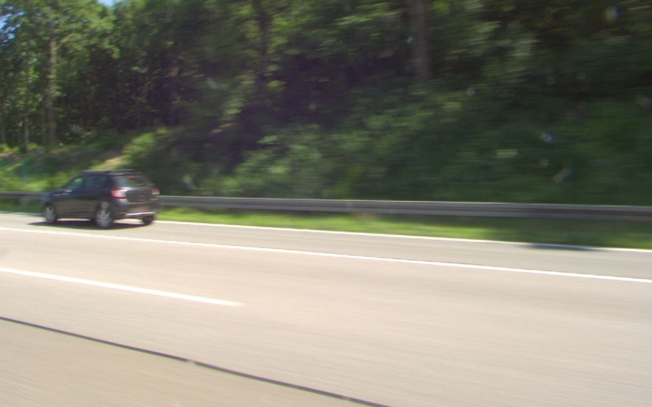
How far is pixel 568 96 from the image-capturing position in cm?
2000

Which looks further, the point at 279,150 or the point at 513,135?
the point at 279,150

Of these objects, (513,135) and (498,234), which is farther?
(513,135)

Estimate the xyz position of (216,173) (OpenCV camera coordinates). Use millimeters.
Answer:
(-4529, -1185, 21665)

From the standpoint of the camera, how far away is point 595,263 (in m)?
9.81

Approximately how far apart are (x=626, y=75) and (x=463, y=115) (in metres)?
5.30

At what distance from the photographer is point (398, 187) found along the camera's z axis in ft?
57.1

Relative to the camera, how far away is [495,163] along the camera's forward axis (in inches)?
682

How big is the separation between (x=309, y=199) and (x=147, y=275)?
34.8 ft

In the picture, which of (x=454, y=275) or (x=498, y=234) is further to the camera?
(x=498, y=234)

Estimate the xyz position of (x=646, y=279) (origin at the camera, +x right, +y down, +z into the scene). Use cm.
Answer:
(458, 104, 835)

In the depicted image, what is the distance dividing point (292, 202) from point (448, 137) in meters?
6.66

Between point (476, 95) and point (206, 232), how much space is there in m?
11.9

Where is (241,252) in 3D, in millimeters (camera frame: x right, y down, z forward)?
(-1696, 939, 10606)

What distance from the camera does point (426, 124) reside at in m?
20.5

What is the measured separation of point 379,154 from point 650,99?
8987mm

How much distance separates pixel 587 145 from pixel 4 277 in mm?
16522

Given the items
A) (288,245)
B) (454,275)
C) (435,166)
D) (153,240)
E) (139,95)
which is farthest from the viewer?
(139,95)

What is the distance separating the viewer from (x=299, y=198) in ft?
61.0

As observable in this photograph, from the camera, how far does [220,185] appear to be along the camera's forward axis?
2068 cm

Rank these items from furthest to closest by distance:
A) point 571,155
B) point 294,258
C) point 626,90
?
point 626,90, point 571,155, point 294,258

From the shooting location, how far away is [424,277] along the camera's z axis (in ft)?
26.9

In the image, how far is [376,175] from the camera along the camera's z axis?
18.5 metres
